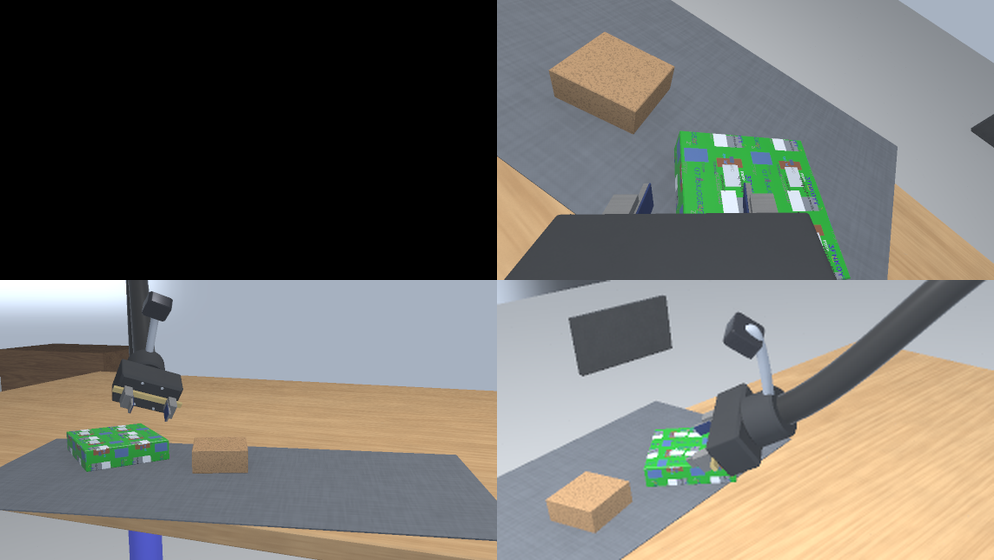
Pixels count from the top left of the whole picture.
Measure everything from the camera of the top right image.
What's the z-distance of the surface at [859, 276] from the camera (inches)?
9.8
Is it the surface at [590, 148] or the surface at [707, 9] that's closer to the camera?
surface at [590, 148]
Which one is more distant from the lens: the surface at [841, 111] or the box located at [612, 81]?
surface at [841, 111]
Distance from camera to the surface at [649, 138]: does it exceed 20 in? (Y/N)
N
How far does the box located at [612, 81] sit from the surface at [576, 16] (inches)?
5.9
How far is the surface at [859, 276] to the surface at [590, 148] (inches)?
10.3
Can you tell how far the surface at [576, 16] is from the camera (inches)?
12.2
